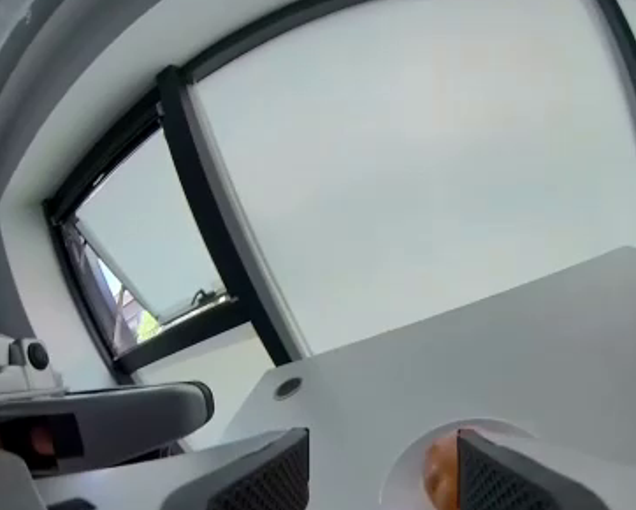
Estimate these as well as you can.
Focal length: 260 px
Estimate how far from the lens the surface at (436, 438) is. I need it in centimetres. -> 20.4 cm
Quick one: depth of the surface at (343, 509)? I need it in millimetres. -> 183 mm
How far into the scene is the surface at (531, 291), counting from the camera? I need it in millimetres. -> 398 mm
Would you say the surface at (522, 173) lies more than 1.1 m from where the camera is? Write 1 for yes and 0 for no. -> 0
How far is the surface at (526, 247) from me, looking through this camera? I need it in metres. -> 0.737 m
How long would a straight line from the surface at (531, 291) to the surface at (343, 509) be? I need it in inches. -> 18.9 in
